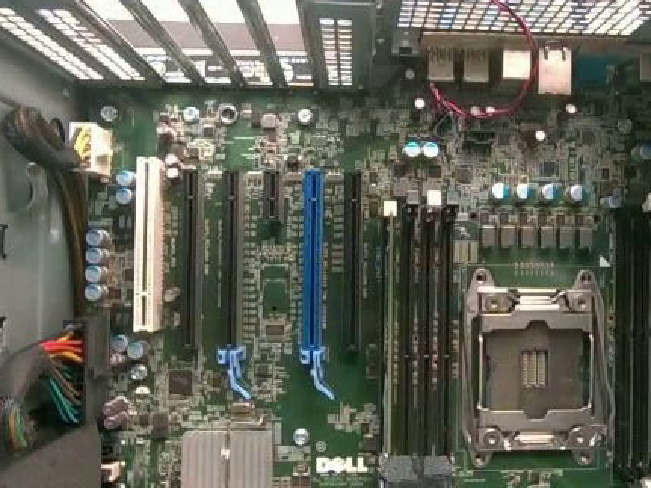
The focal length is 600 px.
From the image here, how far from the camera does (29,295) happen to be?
283 millimetres

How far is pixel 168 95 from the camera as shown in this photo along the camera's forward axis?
1.058ft

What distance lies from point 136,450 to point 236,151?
164 millimetres

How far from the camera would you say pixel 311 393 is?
1.026 ft

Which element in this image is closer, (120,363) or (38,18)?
(38,18)

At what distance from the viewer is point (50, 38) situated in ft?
0.835

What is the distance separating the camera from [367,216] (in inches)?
12.40

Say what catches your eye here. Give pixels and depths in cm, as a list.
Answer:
- motherboard (358, 336): 30.5 cm
- silver heatsink (219, 472): 30.5 cm

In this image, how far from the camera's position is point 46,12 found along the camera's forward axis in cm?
23.1

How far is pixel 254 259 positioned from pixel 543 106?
6.85 inches

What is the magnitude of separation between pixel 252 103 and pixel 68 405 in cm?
17.3

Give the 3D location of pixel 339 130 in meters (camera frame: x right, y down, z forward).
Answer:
(0.008, -0.060, 0.318)

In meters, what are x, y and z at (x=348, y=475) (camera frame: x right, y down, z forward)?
(0.012, 0.122, 0.310)

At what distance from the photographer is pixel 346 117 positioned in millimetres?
318

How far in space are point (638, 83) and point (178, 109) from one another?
9.58 inches

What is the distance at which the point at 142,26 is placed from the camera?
24.1 centimetres

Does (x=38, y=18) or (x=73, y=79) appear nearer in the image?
(x=38, y=18)
